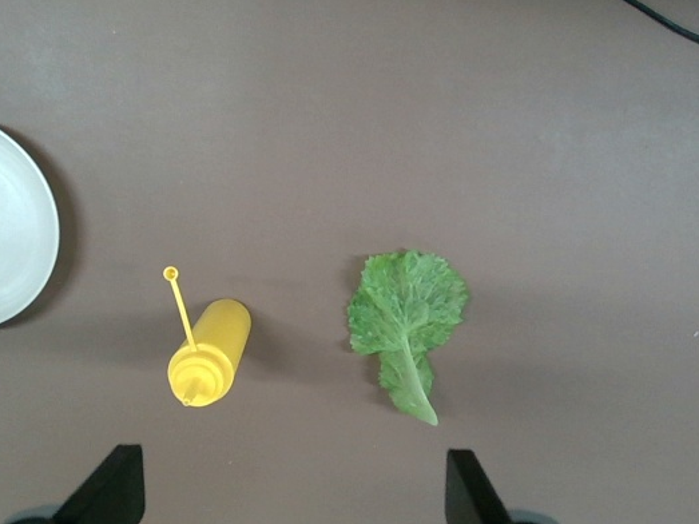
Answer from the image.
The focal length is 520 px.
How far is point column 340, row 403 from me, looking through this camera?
0.534 m
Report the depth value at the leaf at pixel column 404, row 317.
0.499 m
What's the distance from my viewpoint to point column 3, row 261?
0.475 m
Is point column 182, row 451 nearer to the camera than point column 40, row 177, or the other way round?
point column 40, row 177
